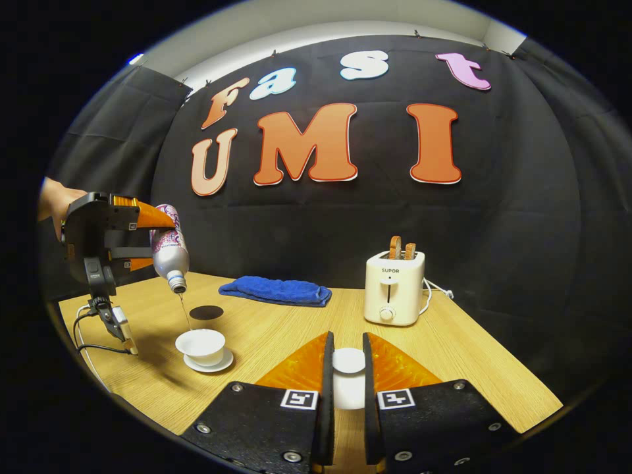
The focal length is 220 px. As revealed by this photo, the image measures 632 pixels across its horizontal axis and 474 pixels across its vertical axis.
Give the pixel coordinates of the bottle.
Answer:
(169, 250)

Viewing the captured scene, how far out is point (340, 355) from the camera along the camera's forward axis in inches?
4.61

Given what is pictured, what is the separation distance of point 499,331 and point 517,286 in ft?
0.656

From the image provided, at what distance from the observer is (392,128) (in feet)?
1.705

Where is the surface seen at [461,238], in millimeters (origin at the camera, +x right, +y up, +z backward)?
(419, -3, -504)

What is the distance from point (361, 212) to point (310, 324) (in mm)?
384

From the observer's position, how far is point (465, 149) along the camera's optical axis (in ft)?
1.458

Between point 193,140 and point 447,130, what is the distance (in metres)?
1.142

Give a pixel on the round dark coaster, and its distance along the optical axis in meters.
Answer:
(207, 312), 0.486 meters

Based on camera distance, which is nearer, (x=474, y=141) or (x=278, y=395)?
(x=278, y=395)

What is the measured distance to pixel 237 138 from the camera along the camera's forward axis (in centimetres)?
74.4

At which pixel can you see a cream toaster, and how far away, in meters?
(393,288), 0.390 meters

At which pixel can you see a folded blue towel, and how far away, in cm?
[274, 291], 61.7 cm

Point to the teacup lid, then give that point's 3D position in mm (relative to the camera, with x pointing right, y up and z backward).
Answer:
[347,361], at (17, -89, -111)

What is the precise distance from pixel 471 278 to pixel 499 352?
1.160 ft

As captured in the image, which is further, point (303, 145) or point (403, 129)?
point (303, 145)

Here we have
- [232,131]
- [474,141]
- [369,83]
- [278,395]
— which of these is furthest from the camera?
[232,131]

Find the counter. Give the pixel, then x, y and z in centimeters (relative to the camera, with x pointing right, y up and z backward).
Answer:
(448, 349), at (22.9, -23.0, -27.0)

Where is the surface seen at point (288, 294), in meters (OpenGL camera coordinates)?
(-0.083, -0.189, -0.592)

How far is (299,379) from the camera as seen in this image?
88 millimetres

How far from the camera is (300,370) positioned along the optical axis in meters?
0.097

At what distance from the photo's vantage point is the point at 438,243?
1.772 feet

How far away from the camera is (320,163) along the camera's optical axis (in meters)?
0.624
